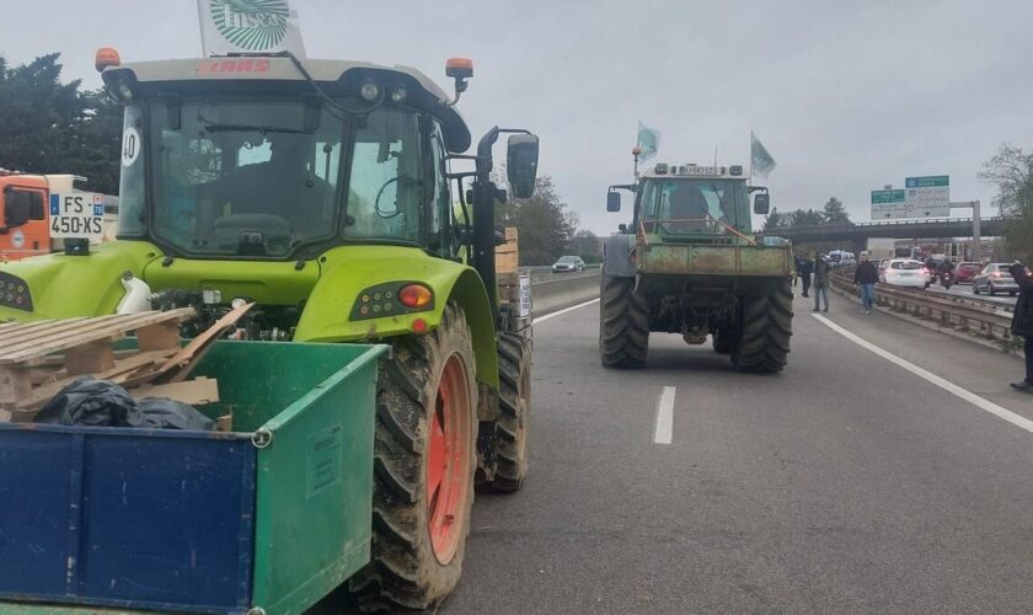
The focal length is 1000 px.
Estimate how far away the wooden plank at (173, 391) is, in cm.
365.8
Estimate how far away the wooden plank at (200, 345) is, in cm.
373.0
